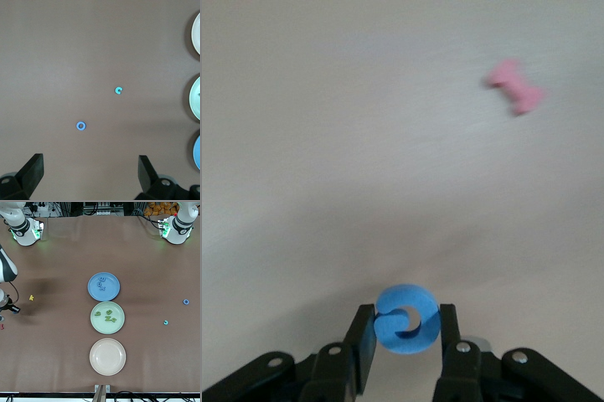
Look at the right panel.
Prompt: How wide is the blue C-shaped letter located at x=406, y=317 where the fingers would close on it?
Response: 3.0cm

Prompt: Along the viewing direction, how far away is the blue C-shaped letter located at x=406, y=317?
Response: 14.9cm

